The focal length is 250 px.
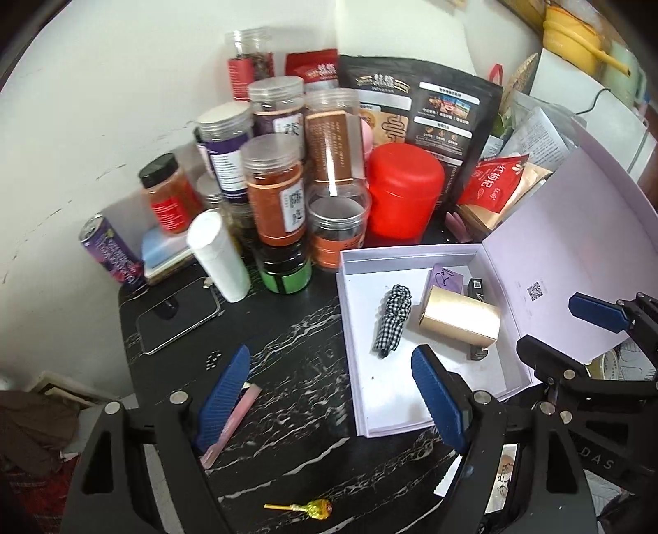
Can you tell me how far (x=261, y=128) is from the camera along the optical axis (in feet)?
0.74

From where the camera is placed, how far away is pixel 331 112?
8.35 inches

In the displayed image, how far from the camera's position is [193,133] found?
26.7cm

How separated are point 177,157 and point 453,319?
431mm

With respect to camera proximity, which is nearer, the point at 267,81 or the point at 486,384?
the point at 267,81

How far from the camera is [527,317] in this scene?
0.804 feet

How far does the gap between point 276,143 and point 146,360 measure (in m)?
0.34

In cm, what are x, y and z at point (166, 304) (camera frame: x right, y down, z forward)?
(-25.2, 4.2, 33.4)

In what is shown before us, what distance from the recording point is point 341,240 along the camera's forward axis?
30.8 cm

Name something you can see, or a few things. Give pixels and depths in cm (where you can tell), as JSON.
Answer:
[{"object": "white tube", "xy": [218, 255], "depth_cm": 25.7}, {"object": "box", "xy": [344, 288], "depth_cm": 30.8}, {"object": "phone", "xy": [177, 316], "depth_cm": 32.4}, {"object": "pink stick", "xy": [235, 423], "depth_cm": 24.8}, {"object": "red canister", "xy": [403, 189], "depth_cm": 26.9}, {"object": "purple can", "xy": [109, 251]}]

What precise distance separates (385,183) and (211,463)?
0.40 m

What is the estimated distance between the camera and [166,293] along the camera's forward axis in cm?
34.5

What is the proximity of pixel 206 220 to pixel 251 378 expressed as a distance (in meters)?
0.20

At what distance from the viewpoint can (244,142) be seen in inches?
8.77

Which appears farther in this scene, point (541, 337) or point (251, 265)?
point (251, 265)

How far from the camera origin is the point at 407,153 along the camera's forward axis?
0.930 ft

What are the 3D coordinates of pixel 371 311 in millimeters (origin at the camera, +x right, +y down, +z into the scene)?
(59, 46, 333)

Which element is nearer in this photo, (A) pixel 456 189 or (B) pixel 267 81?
(B) pixel 267 81
